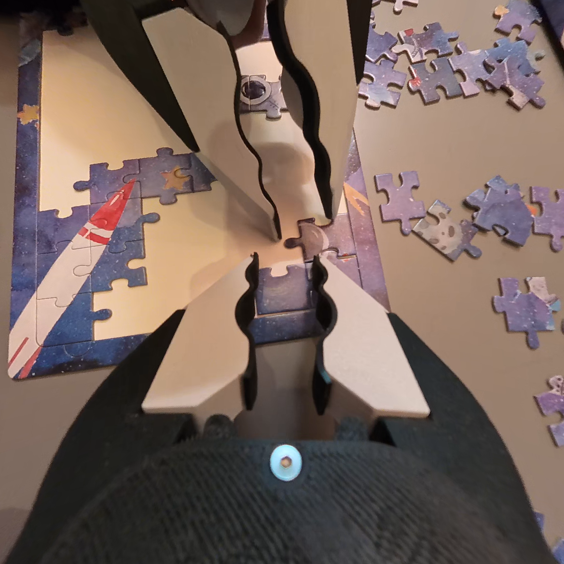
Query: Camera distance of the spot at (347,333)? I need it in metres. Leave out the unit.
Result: 0.084
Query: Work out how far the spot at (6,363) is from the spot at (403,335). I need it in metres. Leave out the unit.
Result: 0.205
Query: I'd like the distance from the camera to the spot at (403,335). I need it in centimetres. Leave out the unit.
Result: 8.3
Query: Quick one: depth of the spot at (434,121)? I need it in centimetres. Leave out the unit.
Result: 17.5
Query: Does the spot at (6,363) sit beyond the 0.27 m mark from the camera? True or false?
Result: False.
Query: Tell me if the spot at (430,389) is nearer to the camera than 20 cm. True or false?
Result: True.
